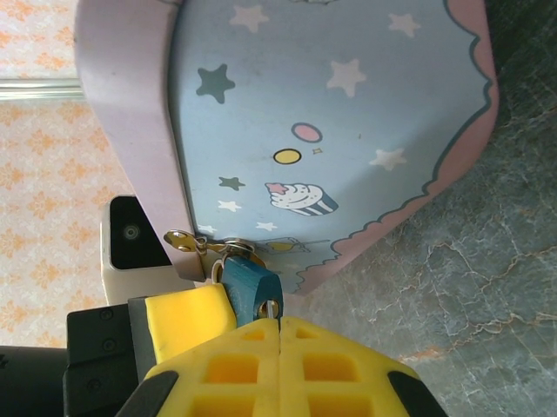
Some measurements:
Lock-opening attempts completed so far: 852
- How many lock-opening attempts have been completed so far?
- 852 attempts
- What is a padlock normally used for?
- It is used to lock something so that it can't be opened without a key or code.
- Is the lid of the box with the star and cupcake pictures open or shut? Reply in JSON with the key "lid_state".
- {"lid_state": "shut"}
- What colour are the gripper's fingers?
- Bright yellow
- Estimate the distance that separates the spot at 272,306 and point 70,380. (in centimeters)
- approx 10 centimetres
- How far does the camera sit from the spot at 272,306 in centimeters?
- Looks like 11 centimetres.
